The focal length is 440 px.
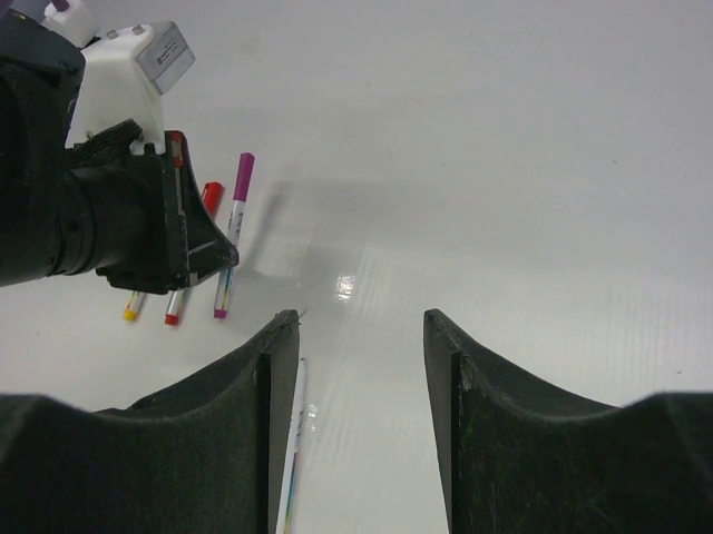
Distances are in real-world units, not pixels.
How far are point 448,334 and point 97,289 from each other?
0.40 metres

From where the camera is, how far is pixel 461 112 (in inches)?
15.49

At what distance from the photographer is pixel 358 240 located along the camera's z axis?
14.32 inches

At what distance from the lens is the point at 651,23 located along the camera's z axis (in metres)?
0.38

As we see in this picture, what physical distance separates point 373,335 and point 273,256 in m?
0.12

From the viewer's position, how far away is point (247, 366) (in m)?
0.10

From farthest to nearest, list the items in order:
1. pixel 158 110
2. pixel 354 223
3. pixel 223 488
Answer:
pixel 354 223 > pixel 158 110 > pixel 223 488

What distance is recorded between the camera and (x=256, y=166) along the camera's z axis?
42.4cm

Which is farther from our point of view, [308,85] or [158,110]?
[308,85]

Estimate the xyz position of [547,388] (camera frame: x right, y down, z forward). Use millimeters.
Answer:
(35, 22, 82)

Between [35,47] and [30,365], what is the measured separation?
338 millimetres

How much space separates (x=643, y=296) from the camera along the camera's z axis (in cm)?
29.4

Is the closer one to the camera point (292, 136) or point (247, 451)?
point (247, 451)

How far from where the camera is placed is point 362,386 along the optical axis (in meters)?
0.31

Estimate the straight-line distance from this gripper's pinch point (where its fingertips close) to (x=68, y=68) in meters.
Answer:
0.15

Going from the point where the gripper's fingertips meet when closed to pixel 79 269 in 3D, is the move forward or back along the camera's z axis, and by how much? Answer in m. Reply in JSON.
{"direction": "forward", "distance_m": 0.075}

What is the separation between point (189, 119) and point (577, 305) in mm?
425

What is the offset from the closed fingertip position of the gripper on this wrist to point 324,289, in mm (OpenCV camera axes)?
(-30, -2, 203)

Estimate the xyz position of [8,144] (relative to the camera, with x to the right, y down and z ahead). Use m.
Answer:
(-0.133, -0.048, 0.161)

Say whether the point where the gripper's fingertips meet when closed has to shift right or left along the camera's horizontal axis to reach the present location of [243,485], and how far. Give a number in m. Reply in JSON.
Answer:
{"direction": "left", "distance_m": 0.021}

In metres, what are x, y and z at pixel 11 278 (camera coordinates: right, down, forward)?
(-0.159, 0.003, 0.194)

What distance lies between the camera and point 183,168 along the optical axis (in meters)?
0.26

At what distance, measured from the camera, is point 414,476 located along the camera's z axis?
282 mm

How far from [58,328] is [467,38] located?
0.48 metres

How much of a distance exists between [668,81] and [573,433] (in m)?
0.42

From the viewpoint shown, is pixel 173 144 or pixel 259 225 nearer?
pixel 173 144

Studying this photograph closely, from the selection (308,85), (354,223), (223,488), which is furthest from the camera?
(308,85)
